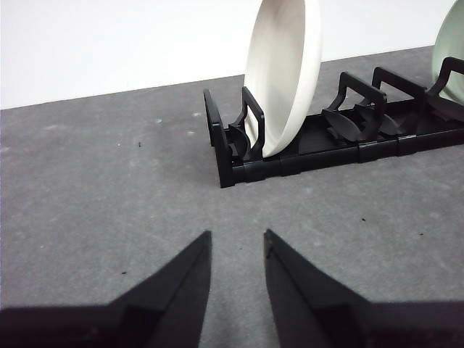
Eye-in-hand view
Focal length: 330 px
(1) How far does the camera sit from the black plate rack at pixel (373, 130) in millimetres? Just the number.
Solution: 376
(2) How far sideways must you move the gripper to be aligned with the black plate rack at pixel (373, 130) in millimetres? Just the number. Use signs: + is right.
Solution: 154
